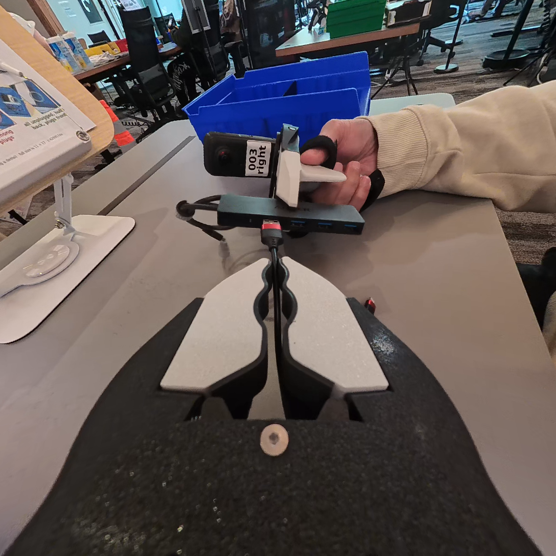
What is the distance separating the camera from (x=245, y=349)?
2.88 inches

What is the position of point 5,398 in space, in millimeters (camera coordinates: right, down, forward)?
(-261, 115, 223)

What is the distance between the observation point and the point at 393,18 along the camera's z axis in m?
1.191

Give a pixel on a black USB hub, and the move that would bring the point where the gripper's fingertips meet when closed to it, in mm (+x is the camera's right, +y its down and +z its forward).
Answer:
(290, 215), offset (10, -35, 21)

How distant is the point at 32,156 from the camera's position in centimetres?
24.8

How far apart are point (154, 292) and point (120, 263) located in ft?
0.304

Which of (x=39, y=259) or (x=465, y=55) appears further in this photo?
(x=465, y=55)

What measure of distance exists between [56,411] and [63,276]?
0.194 metres

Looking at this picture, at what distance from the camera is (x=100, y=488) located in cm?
4.2

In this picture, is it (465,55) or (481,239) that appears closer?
(481,239)

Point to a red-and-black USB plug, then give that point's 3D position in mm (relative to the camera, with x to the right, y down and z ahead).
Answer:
(271,233), at (-4, -29, 151)

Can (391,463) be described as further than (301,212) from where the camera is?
No

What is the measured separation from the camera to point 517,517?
0.126 metres

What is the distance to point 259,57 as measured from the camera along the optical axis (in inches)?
89.20

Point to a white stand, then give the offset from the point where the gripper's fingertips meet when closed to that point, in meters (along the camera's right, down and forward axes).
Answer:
[60, 240], offset (-0.347, -0.050, 0.230)

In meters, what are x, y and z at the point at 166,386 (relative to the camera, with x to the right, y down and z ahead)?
(-0.030, 0.029, 0.063)

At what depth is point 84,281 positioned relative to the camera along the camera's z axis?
313mm

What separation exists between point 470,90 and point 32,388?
11.380ft

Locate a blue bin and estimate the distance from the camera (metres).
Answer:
(279, 105), 0.343 metres

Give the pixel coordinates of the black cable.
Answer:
(276, 301)

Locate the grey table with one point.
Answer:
(421,270)

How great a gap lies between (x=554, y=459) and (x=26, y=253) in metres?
0.629

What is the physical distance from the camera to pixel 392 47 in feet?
4.548
